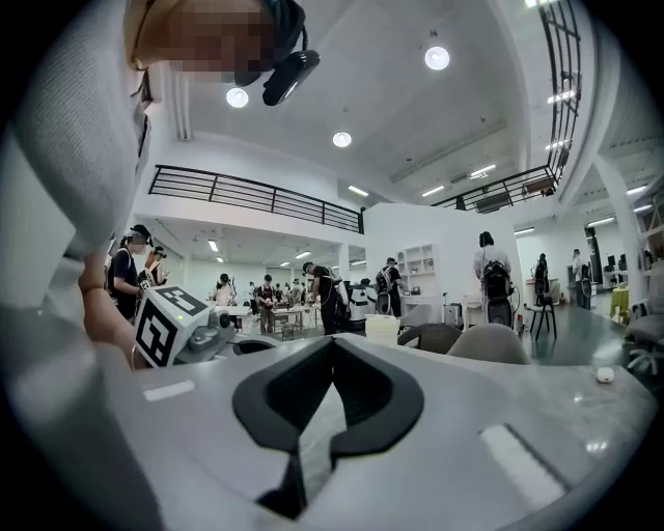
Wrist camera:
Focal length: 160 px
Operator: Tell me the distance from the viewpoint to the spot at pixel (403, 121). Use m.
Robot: around 3.859 metres
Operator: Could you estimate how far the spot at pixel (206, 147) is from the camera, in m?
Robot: around 2.933 metres
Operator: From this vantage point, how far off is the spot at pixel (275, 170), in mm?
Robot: around 4022 millimetres
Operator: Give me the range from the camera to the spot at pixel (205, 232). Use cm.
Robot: around 352.3 centimetres
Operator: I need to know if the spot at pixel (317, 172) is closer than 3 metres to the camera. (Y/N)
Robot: N
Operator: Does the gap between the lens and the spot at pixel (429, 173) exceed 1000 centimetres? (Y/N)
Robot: N
